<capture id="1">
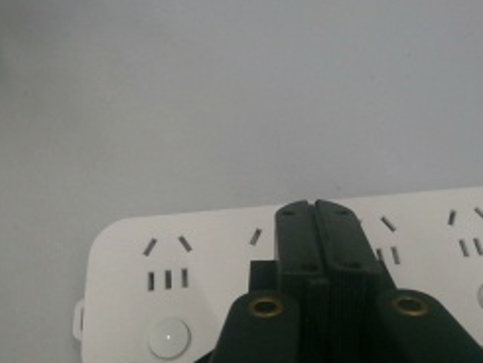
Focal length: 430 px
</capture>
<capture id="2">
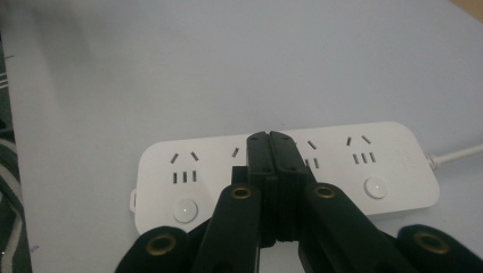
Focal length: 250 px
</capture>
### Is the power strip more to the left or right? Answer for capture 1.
right

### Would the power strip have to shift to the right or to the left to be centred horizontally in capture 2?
left

